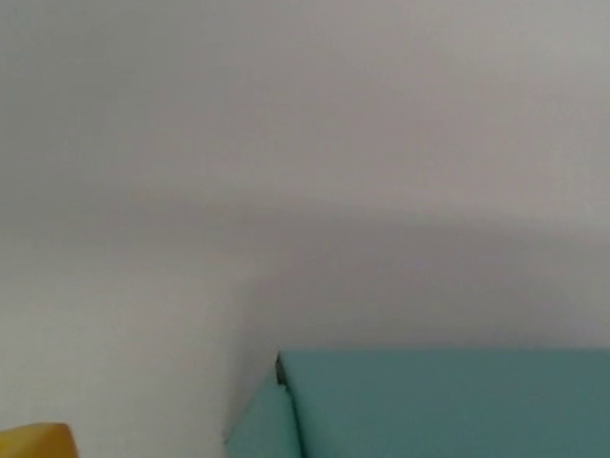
Input: Say which is nearer to the lens: the point at x=599, y=297 or the point at x=232, y=224.
Output: The point at x=232, y=224
Input: Quick one: depth of the point at x=323, y=79?
Output: 20.2 cm
Input: Looking at this photo, what's the depth of the point at x=435, y=236?
Output: 21.3 cm
Input: Is the point at x=601, y=56 nearer the camera than the point at x=348, y=90, or is it the reverse?
Output: The point at x=348, y=90
